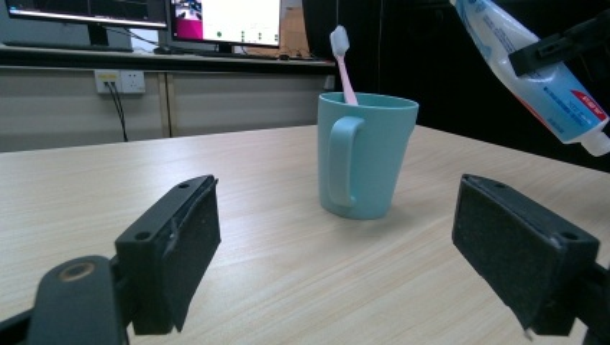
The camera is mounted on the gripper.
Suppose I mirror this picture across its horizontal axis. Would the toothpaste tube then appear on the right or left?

right

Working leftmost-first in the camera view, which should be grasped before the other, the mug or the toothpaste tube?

the mug

